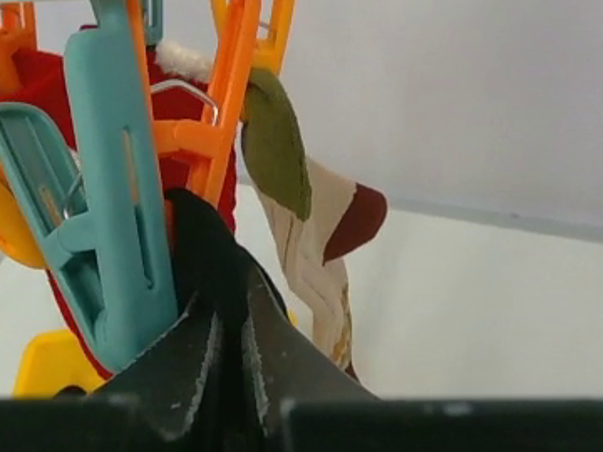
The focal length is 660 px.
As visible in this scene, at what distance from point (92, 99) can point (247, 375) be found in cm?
5.1

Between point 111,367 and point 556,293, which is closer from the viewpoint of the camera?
point 111,367

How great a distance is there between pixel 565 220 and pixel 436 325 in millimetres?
176

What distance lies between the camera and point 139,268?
0.118 m

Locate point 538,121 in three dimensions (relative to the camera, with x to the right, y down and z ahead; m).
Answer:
(0.203, -0.091, 0.580)

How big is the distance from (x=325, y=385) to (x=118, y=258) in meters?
0.049

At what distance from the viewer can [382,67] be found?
592 mm

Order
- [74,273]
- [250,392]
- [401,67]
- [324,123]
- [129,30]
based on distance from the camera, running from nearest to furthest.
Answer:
[250,392], [129,30], [74,273], [401,67], [324,123]

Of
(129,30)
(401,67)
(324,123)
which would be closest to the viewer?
(129,30)

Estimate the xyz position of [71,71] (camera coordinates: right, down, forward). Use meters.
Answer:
(-0.037, -0.025, 0.102)

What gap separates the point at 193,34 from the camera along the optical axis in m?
0.629

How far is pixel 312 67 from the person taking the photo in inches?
24.36

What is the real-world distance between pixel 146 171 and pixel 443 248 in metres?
0.558

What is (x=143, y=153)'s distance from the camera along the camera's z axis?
0.371ft

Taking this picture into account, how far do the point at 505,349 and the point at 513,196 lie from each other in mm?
162

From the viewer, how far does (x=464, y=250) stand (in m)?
0.642

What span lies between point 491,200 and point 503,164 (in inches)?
2.00

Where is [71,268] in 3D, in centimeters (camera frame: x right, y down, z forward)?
(-4.5, 0.8, 12.5)

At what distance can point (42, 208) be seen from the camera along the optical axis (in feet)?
0.415

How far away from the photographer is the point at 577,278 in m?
0.601

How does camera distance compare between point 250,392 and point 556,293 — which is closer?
point 250,392

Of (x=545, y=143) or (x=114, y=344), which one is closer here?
(x=114, y=344)

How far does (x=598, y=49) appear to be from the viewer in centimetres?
51.1
